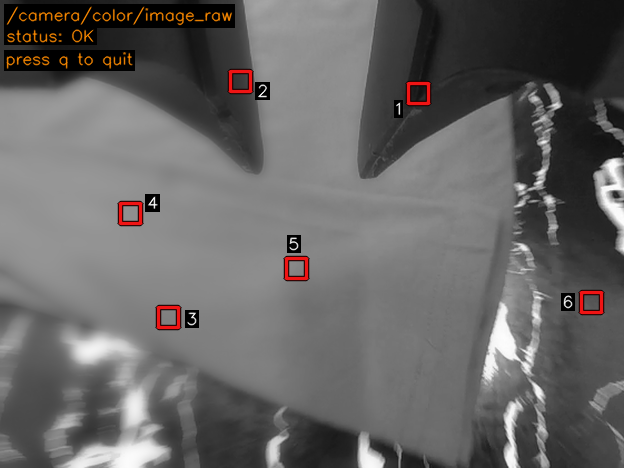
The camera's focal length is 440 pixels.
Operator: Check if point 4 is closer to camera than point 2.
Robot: No
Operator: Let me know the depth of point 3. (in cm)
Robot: 19.6
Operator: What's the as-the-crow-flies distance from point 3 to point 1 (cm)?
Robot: 15.8
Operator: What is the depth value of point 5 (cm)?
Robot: 20.1
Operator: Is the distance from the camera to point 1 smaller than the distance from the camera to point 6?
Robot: Yes
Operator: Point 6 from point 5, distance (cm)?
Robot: 12.8
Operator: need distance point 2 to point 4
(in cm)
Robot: 14.0
